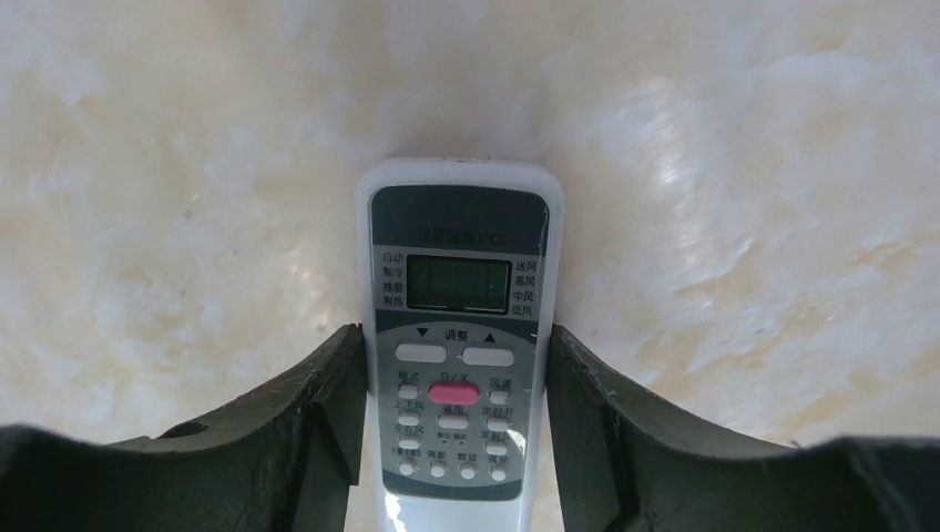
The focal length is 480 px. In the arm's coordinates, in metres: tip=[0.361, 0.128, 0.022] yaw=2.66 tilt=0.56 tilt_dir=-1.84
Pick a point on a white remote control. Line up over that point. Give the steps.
White remote control: pixel (460, 288)
Going straight down, the gripper lands at: (457, 335)
Error right in the image: about 0.003 m
Error up in the image: about 0.021 m
Image right, in the arm's axes = (cos(yaw), sin(yaw)) = (cos(2.66), sin(2.66)) = (-0.886, 0.463)
Image up, in the arm's axes = (-sin(yaw), cos(yaw)) = (-0.463, -0.886)
Move = error right * image right + error up * image up = 0.003 * (-0.886, 0.463) + 0.021 * (-0.463, -0.886) = (-0.012, -0.017) m
Target = tip + move = (0.361, 0.128) + (-0.012, -0.017) = (0.349, 0.111) m
Distance to move = sqrt((-0.012)^2 + (-0.017)^2) = 0.021 m
Lined up to begin with (within 0.02 m)? 0.021 >= 0.02, so no
